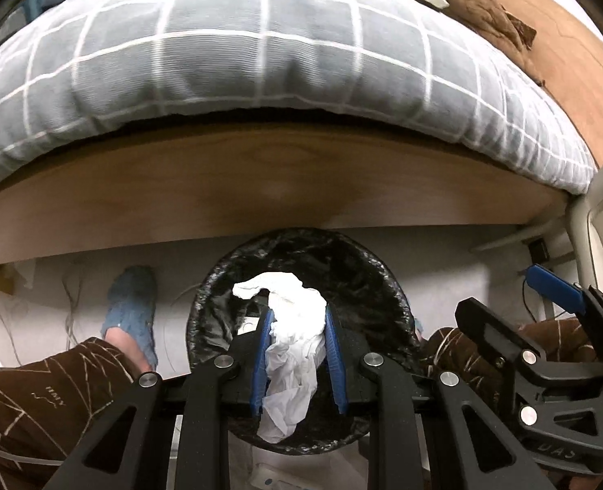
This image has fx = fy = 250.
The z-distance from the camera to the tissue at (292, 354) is 4 inches.
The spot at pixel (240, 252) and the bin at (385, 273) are 7 inches apart.
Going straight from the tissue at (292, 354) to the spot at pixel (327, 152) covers 6 inches.
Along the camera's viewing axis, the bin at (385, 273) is 13 inches out.
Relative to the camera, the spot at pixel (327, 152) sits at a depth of 7 inches.
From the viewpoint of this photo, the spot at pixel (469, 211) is 13 inches away.
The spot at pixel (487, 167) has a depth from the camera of 8 inches.
